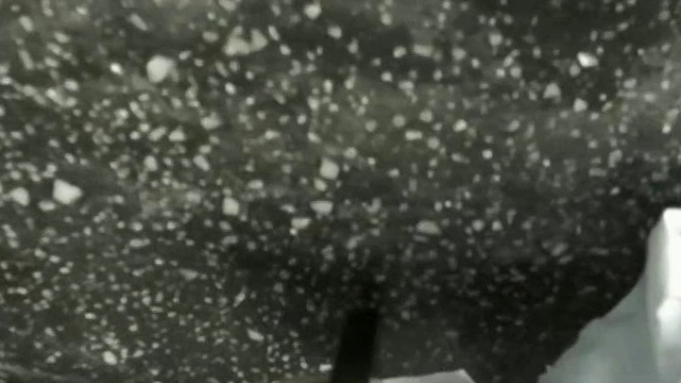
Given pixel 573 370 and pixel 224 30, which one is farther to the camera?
pixel 573 370

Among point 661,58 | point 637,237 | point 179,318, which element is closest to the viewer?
point 661,58

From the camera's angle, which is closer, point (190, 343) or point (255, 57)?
point (255, 57)

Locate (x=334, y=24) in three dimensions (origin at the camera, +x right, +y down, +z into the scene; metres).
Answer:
(-0.001, -0.028, 0.119)

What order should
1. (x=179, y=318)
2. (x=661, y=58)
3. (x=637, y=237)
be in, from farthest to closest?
(x=179, y=318), (x=637, y=237), (x=661, y=58)

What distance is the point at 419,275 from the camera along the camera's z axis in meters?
0.151

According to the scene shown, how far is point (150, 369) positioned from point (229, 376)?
20 mm

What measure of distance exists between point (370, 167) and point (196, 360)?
0.245ft

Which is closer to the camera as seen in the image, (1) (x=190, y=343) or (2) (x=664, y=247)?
(2) (x=664, y=247)

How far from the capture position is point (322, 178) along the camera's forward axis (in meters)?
0.138

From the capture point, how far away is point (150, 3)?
121 millimetres

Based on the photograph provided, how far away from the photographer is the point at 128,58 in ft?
0.420

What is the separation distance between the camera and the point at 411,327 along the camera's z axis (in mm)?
161

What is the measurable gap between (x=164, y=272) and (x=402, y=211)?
0.183 feet

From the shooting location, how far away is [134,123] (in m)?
0.136

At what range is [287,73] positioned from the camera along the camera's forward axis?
0.126 meters

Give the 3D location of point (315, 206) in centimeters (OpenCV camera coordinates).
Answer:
(-0.5, 0.3, 14.3)

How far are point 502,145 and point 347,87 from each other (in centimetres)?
3.1

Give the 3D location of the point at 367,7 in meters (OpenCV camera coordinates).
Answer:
(0.005, -0.030, 0.117)

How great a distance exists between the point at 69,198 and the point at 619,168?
110mm

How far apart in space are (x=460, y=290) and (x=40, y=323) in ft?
0.329

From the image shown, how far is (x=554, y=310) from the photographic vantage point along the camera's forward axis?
15.3cm

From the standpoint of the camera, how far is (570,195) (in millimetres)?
134
